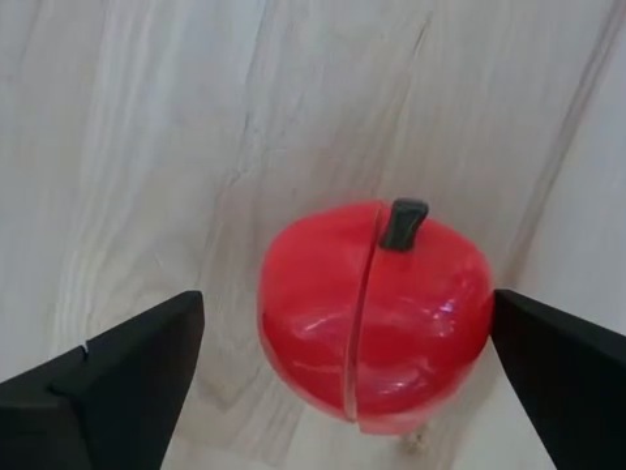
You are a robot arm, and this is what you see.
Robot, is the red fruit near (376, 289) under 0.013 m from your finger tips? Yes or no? no
